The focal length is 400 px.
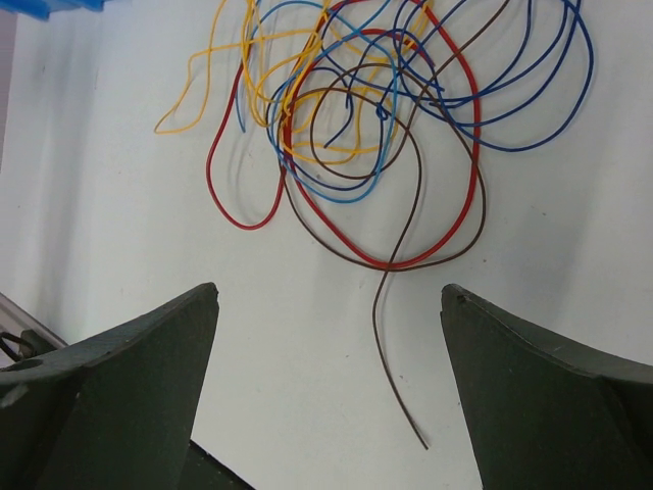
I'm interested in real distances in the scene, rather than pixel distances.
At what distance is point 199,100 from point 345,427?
292 millimetres

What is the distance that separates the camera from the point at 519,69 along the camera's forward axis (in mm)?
210

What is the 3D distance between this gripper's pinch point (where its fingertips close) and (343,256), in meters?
0.12

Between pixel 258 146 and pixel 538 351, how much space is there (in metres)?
0.27

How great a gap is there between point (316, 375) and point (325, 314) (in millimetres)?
43

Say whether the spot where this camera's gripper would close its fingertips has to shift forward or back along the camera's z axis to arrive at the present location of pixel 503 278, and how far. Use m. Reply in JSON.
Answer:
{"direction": "forward", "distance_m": 0.064}

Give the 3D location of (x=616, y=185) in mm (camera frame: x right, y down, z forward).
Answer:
(136, -30, 187)

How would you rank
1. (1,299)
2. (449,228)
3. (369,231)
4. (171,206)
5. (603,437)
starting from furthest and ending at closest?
(1,299) → (171,206) → (369,231) → (449,228) → (603,437)

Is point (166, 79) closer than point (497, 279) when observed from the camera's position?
No

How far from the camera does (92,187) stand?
1.468ft

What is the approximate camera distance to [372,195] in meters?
0.26

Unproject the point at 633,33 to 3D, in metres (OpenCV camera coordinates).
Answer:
(0.141, -0.100, 0.185)

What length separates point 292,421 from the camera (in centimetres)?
28.9

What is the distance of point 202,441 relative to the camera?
0.34m

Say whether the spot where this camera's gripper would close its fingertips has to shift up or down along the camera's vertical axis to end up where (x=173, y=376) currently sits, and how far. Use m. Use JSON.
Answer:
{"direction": "down", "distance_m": 0.018}

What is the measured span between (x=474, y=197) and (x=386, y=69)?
3.93 inches

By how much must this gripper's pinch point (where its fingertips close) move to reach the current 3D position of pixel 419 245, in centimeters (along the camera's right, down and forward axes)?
(5.4, -1.8, 8.9)

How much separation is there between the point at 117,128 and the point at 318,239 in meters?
0.29

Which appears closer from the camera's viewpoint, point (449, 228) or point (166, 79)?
point (449, 228)

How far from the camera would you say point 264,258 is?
1.002 ft

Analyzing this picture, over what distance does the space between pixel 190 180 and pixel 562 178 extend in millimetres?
289

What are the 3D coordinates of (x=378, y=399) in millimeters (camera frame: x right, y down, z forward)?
(30, 96, 252)

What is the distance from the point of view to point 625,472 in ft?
0.20

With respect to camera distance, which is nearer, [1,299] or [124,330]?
[124,330]

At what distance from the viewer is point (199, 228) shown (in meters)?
0.35

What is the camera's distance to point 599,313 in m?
0.19

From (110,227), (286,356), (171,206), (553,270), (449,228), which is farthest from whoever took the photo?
(110,227)
